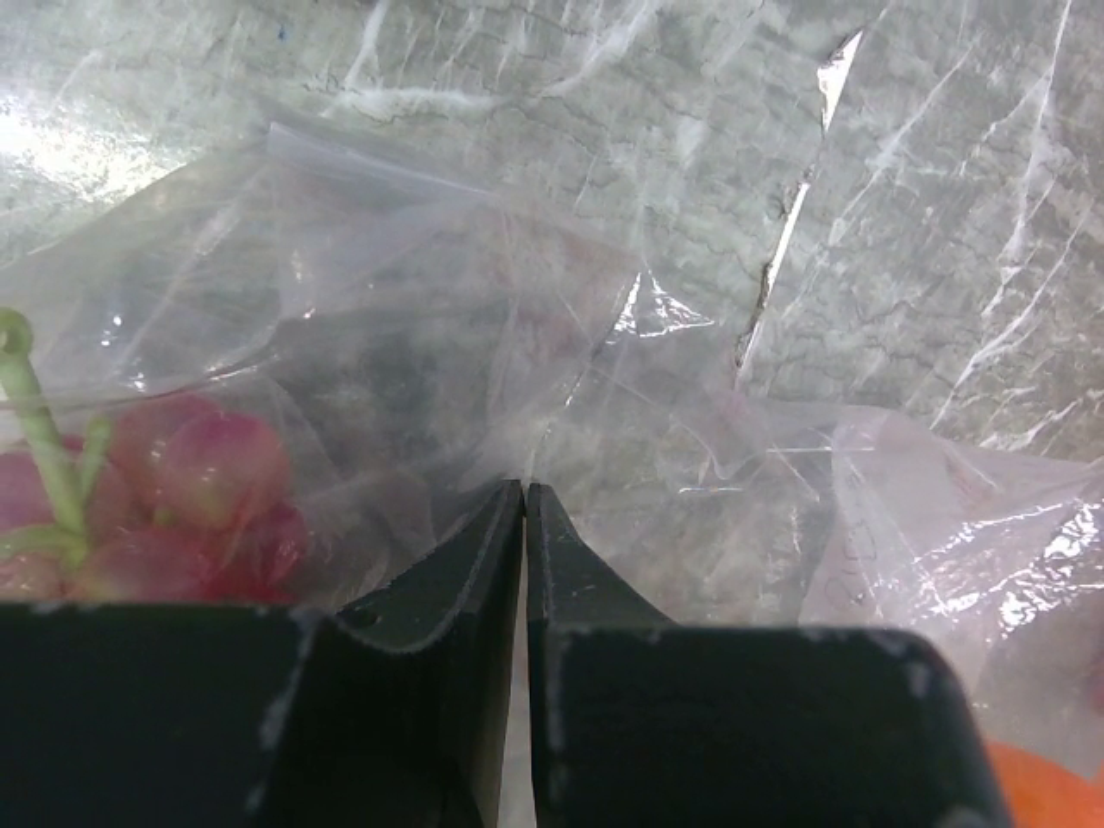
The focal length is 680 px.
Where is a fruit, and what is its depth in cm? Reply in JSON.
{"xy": [225, 470], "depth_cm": 12.4}
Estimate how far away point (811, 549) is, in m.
0.200
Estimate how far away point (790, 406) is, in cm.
18.6
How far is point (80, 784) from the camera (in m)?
0.029
